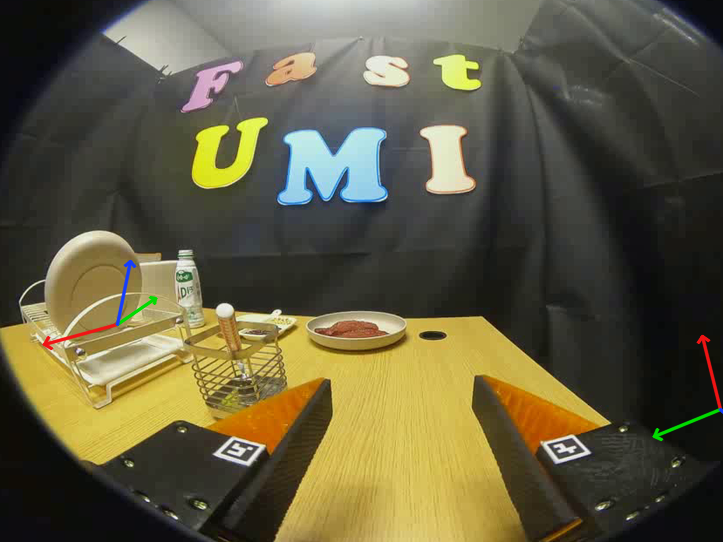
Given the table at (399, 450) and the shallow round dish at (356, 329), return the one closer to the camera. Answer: The table
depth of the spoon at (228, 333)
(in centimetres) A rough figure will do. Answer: Approximately 24 cm
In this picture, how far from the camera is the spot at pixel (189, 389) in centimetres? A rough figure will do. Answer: Approximately 28 cm
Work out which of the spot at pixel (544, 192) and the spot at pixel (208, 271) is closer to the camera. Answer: The spot at pixel (544, 192)
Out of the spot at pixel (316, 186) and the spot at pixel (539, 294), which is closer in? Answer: The spot at pixel (539, 294)
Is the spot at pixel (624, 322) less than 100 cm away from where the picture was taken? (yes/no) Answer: Yes
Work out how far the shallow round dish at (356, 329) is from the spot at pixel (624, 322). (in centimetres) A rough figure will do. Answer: Approximately 61 cm
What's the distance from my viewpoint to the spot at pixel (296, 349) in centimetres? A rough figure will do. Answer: Approximately 48 cm
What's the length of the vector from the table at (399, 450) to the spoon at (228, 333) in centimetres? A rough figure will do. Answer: Approximately 19 cm
